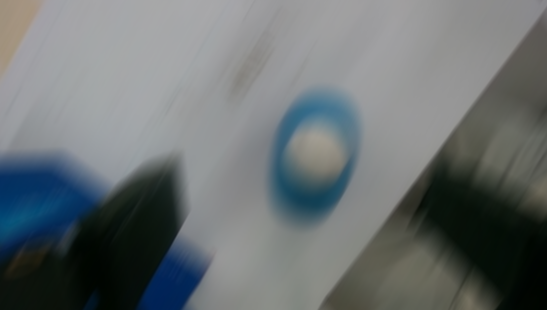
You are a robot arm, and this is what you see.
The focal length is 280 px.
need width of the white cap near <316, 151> approx. 3.1 centimeters
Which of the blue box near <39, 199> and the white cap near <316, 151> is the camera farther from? the blue box
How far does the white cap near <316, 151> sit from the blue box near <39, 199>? approx. 29.9 centimeters
